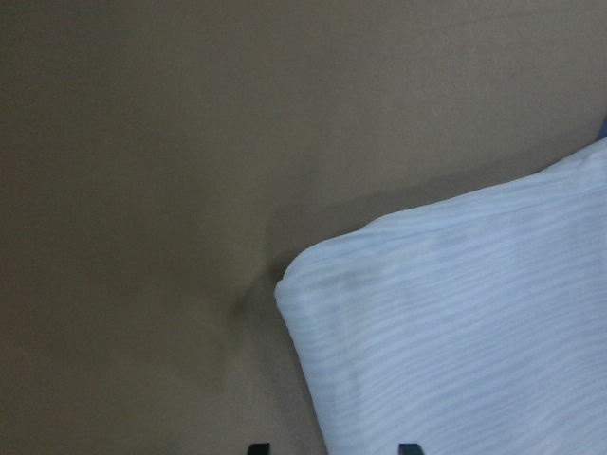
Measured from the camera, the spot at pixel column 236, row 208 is 18 cm away.
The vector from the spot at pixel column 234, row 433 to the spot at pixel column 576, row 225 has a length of 19 cm.
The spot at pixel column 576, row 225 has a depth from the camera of 22 cm.
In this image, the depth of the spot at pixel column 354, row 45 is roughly 19 cm.
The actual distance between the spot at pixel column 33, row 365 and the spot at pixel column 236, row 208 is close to 10 cm.
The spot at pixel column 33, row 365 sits 17 cm from the camera.
